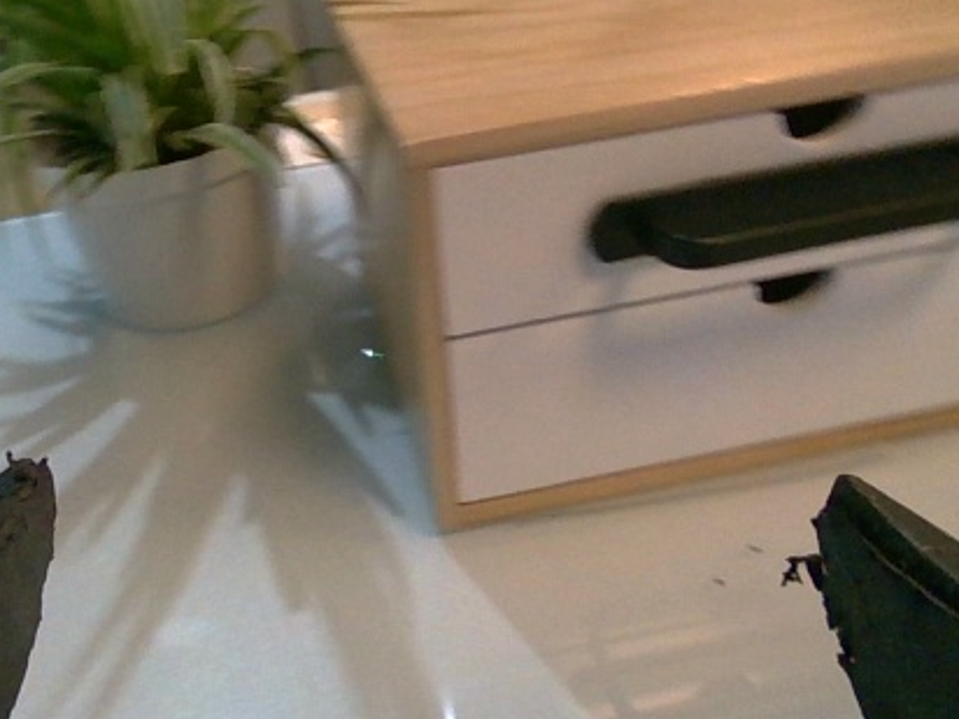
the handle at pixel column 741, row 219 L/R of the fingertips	right
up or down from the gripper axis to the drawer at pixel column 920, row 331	down
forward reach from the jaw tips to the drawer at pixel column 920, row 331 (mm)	298
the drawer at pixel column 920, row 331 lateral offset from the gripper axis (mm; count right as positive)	268
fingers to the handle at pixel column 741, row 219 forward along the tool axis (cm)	25.0
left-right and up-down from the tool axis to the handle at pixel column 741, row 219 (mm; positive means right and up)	(146, -82)
